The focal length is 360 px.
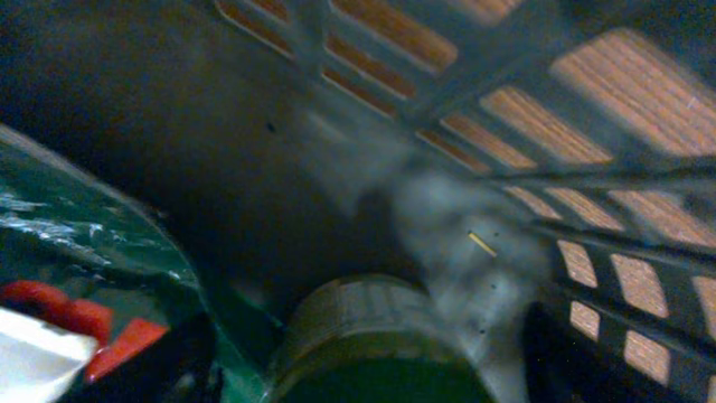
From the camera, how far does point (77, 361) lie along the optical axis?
0.120m

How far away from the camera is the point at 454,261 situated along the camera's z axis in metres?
0.142

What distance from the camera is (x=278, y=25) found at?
0.109 metres

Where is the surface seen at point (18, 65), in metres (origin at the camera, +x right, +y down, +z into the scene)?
(-0.110, -0.044, 0.116)

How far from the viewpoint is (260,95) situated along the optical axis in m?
0.124

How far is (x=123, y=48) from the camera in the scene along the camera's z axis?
11.8 centimetres

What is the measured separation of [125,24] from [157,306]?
95 mm

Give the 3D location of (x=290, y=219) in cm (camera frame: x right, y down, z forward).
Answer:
(-2.5, 0.6, 13.2)

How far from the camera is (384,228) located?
0.449 feet

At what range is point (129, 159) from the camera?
0.408ft

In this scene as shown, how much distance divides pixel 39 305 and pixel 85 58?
0.271 ft

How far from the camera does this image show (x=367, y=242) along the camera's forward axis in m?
0.136

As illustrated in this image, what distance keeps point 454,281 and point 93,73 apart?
0.484 ft

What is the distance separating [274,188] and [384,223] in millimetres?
42

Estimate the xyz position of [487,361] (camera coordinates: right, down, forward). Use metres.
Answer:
(0.053, 0.066, 0.149)

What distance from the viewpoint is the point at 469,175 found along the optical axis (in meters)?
0.132

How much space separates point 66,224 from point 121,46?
0.062 m

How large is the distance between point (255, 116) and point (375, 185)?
4.9cm

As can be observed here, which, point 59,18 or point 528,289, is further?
point 528,289
